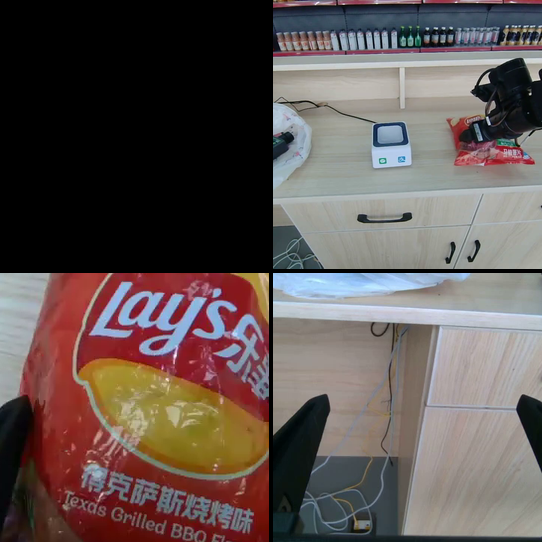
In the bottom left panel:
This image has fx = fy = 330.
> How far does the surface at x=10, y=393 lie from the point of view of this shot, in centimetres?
About 16.5 centimetres.
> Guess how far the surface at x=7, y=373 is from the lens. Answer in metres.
About 0.167 metres.
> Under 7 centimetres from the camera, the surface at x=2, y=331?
No.
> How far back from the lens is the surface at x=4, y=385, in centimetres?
About 16.6 centimetres.
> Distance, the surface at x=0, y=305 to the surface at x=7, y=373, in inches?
About 1.4 inches.
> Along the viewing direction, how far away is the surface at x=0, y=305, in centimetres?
About 17.0 centimetres.
